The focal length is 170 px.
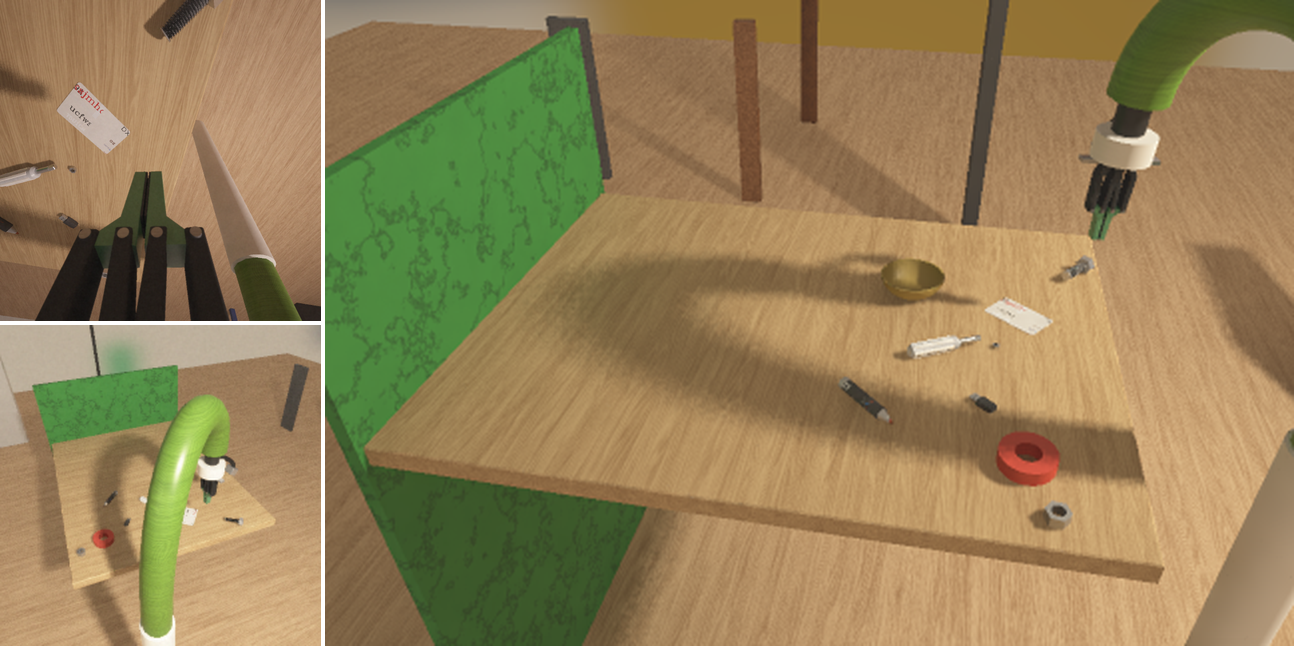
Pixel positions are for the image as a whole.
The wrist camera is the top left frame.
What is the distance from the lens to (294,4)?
772 millimetres

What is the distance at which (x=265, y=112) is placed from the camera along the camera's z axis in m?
1.025

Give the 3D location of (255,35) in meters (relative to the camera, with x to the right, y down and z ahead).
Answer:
(0.472, -0.623, 0.837)

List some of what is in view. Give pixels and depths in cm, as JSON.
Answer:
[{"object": "screwdriver", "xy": [24, 174], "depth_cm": 25.8}, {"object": "card", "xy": [93, 118], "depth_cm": 22.5}, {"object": "nut", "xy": [74, 168], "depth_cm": 26.5}, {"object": "plug", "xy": [69, 221], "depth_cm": 32.5}, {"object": "bolt", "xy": [186, 16], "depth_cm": 15.3}]

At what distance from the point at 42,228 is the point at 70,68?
33.0cm

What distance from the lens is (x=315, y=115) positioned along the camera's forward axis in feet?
3.342

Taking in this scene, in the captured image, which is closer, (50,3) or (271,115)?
(50,3)

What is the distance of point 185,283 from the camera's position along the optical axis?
217.3 centimetres

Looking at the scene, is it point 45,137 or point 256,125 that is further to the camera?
point 256,125

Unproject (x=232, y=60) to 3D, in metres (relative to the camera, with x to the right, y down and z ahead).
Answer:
(0.380, -0.533, 0.897)

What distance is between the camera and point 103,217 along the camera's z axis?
1.072 feet

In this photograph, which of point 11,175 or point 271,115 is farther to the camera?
point 271,115

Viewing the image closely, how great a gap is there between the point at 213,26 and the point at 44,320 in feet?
0.765

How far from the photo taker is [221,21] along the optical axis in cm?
16.7

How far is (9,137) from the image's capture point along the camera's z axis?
9.74 inches

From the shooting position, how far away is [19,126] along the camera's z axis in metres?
0.237

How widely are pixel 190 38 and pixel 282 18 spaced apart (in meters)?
0.994

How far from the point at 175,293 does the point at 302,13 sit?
2.995m
